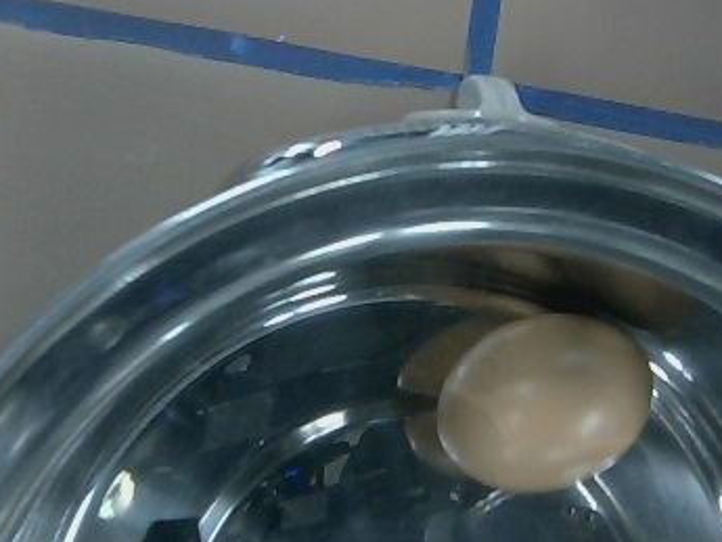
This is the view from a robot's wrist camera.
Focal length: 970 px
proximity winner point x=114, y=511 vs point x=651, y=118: point x=114, y=511
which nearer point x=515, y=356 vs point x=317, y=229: point x=317, y=229
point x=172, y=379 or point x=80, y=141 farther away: point x=80, y=141
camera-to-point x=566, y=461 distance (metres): 0.234
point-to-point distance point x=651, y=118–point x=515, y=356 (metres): 0.129
